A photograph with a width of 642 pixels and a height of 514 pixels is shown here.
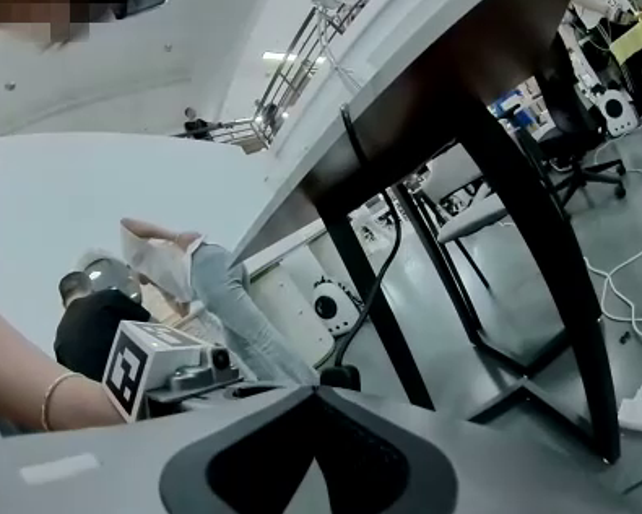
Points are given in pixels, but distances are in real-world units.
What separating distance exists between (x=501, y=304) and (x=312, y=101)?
12.388 ft

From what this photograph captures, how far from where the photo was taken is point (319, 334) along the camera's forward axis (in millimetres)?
1564

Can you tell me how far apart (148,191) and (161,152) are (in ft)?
1.48

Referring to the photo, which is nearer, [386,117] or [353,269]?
[386,117]

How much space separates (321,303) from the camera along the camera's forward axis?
175.8 centimetres

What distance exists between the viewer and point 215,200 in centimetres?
210.1

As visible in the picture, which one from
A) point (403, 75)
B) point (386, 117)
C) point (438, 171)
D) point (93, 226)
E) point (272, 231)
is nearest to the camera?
point (403, 75)

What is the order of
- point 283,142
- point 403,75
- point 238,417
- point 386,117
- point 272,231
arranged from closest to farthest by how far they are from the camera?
1. point 238,417
2. point 403,75
3. point 386,117
4. point 272,231
5. point 283,142

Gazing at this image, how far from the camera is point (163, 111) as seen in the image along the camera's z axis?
4.98m

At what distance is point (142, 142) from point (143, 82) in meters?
3.99

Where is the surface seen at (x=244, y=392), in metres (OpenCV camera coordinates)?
(-0.063, 0.110, 0.180)

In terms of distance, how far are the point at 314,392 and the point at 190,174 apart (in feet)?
7.95

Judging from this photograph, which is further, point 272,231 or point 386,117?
point 272,231

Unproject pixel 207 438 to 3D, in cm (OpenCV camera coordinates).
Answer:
(-3.4, 5.4, 5.9)

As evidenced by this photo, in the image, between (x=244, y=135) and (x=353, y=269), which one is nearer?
(x=353, y=269)

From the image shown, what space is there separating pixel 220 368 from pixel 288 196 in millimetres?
204

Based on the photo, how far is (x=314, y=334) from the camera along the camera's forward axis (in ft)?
5.07

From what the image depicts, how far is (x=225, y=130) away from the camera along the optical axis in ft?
14.82

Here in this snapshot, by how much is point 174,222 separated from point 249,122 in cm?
369.9

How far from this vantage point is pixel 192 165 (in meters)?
2.09

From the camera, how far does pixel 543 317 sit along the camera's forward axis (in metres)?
0.69

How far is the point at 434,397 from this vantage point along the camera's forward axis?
745 millimetres

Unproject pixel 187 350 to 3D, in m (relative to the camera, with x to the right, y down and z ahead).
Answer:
(-0.110, 0.077, 0.181)
